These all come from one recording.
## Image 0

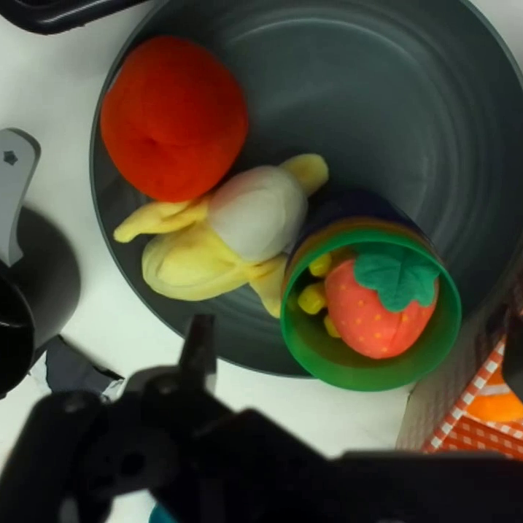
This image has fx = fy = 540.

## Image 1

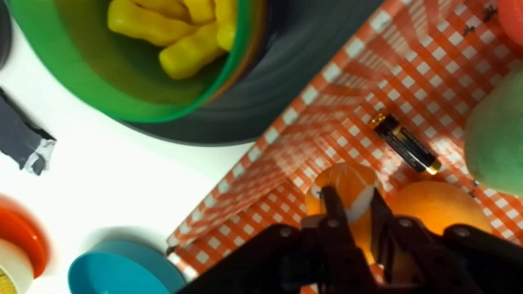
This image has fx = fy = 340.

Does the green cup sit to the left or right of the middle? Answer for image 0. Right.
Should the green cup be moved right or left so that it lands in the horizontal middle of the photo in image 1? Right.
